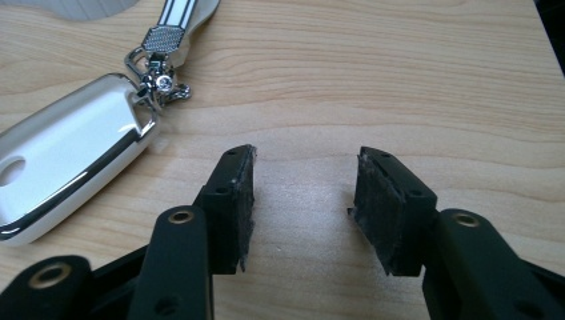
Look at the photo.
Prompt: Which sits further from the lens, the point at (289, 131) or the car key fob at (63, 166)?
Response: the point at (289, 131)

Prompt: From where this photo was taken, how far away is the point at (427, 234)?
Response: 6.8 cm

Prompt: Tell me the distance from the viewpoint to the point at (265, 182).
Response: 11.6 cm

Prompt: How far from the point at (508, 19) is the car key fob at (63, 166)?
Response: 23.5 cm

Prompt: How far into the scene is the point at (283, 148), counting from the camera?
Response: 12.4 cm

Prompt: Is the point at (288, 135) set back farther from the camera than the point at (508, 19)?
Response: no

